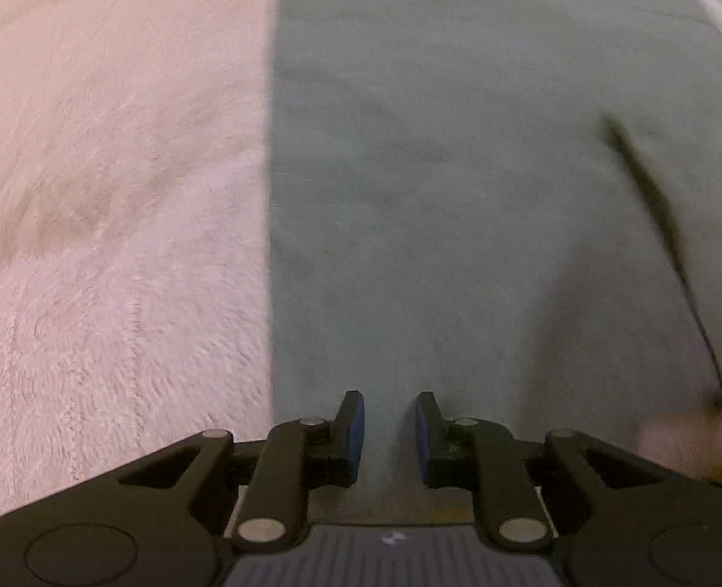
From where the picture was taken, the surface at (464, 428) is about 10.3 centimeters away.
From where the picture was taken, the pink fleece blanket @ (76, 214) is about 18.9 centimeters away.
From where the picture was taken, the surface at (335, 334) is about 17.9 centimeters away.
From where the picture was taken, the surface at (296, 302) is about 18.2 centimeters away.
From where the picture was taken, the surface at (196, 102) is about 21.5 centimeters away.
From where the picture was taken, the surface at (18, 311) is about 17.2 centimeters away.
